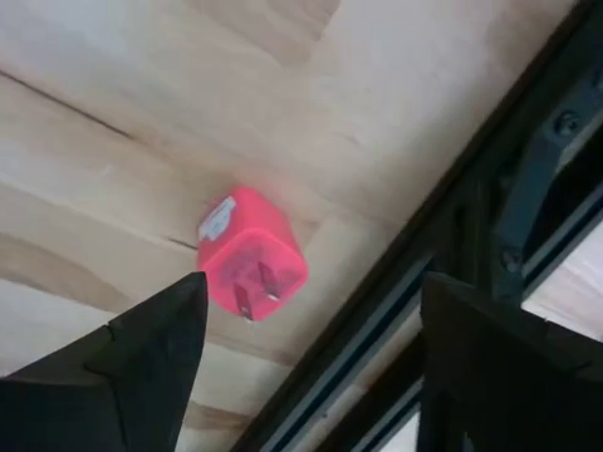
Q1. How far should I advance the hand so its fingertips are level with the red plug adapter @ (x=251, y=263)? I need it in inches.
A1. Still 1.5 in.

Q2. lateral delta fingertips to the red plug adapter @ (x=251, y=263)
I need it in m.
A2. Something like 0.023 m left.

